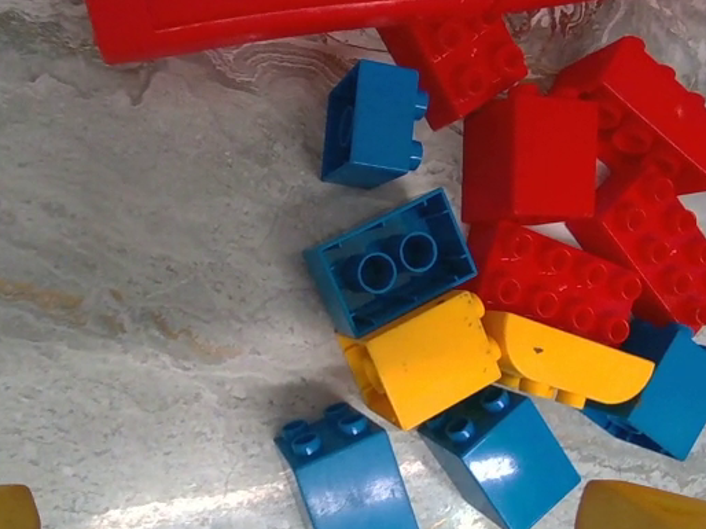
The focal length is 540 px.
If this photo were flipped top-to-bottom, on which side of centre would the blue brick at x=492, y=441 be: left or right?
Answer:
Right
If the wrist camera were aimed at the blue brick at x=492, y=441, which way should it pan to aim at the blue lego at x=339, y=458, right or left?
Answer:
Left
